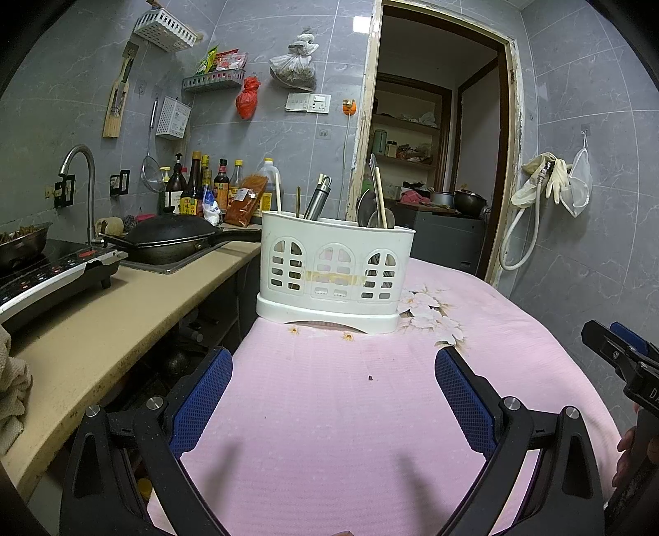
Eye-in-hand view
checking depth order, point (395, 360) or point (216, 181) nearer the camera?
point (395, 360)
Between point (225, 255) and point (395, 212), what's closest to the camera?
point (225, 255)
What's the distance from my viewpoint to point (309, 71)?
about 71.2 cm
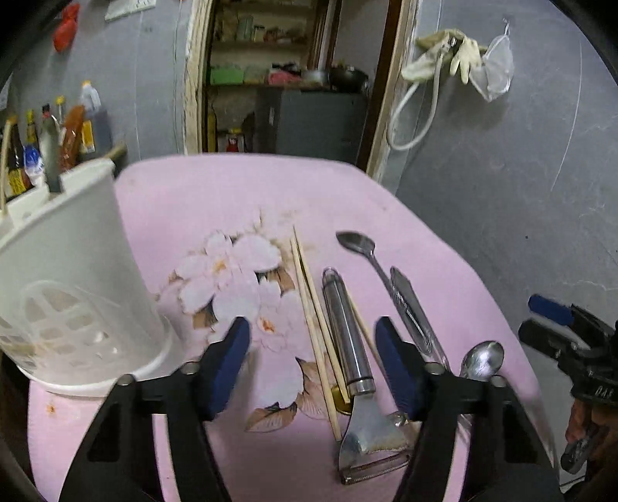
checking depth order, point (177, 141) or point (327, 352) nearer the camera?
point (327, 352)
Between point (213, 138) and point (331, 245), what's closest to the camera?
point (331, 245)
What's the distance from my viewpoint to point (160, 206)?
about 25.6 cm
